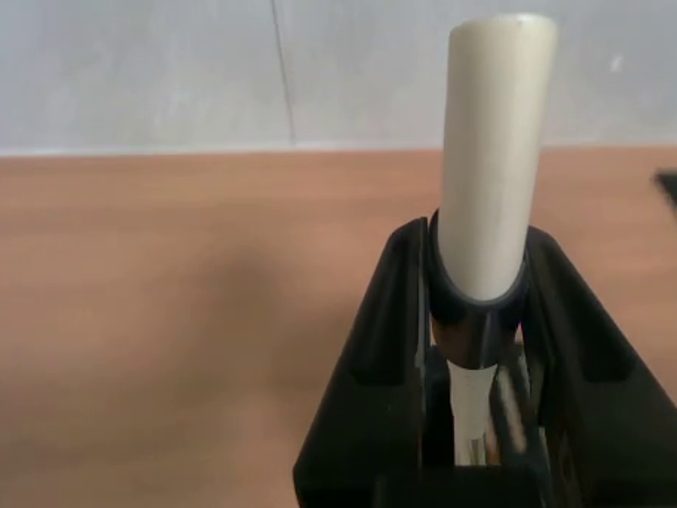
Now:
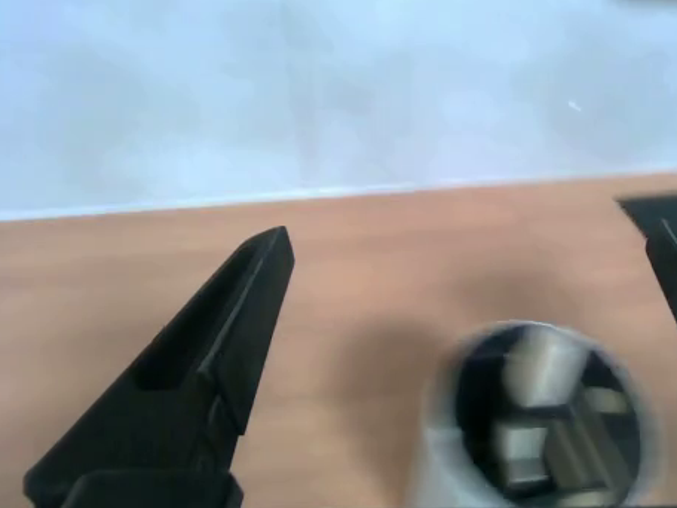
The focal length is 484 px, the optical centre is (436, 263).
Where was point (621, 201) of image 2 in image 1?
[664, 176]
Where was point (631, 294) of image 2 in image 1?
[659, 288]
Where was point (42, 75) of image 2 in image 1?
out of view
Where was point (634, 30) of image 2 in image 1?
out of view
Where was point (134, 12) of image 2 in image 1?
out of view
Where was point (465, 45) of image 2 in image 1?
out of view
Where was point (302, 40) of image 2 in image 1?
out of view
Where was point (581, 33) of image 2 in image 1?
out of view
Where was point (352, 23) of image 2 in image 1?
out of view
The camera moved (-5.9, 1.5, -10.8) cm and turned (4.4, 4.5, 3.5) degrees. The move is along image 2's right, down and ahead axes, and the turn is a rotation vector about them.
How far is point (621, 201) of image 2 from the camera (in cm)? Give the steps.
Match in image 1: (664, 176)
Lens distortion: small
With the camera's turn undone = (664, 176) rotated by (-4.4, -4.5, -3.5) degrees = (613, 204)
Shift in x = 613 - 621 = -8 px, too small to triangulate
Depth: about 82.4 cm
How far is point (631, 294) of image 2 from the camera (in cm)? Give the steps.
Match in image 1: (659, 288)
Lens distortion: small
With the camera's turn undone = (659, 288) rotated by (-4.4, -4.5, -3.5) degrees = (618, 312)
Shift in y = 312 - 294 = 18 px
Pixels from centre = 312 - 263 = 49 px
Depth = (focal length * move down - pixels from centre * move ahead) / shift = (484 * 1.5 - 49 * (-10.8)) / 18 = (726 - (-529.2)) / 18 = 1255.2 / 18 = 69.7 cm
